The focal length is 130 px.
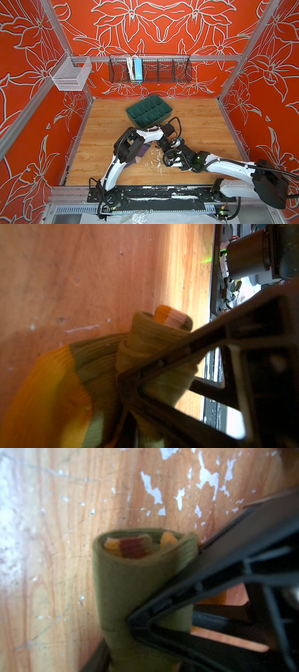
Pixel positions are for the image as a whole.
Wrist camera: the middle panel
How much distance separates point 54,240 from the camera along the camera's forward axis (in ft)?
0.23

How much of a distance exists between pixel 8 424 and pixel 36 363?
0.089 feet

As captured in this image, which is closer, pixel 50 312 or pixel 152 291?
pixel 50 312

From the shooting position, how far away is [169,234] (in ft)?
0.44

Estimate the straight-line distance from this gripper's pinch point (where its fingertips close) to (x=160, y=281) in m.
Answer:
0.11

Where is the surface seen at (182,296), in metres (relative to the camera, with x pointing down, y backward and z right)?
(-0.046, -0.155, 0.041)

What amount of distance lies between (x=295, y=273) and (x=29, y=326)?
0.955 ft

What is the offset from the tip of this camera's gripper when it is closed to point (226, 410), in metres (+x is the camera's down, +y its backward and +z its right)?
(0.099, -0.177, 0.166)

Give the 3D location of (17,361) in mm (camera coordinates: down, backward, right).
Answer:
(12, -62, -65)

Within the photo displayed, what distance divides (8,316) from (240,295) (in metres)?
0.40

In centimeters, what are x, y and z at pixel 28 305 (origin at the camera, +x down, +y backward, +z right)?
(-1.5, -6.3, -6.2)

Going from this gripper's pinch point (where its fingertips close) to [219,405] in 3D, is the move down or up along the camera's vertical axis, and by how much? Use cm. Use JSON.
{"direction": "down", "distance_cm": 7.6}

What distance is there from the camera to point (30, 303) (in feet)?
0.21

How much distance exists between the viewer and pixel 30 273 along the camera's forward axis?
0.208 ft

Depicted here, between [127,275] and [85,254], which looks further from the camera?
[127,275]

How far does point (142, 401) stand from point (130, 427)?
0.01 metres

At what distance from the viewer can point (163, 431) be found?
0.06 m

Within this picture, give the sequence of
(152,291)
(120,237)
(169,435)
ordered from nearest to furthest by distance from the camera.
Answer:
(169,435), (120,237), (152,291)

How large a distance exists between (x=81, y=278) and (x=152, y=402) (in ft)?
0.27

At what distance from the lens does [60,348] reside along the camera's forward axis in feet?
0.24

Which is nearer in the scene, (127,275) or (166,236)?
(127,275)

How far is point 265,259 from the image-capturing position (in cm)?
18.8

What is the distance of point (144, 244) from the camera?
113 millimetres

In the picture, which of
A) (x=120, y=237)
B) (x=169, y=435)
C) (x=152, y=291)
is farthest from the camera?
(x=152, y=291)

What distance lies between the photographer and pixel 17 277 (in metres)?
0.06

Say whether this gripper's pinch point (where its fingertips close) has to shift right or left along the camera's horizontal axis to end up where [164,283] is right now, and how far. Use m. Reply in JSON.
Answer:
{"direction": "right", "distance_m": 0.018}

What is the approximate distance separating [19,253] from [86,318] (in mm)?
42
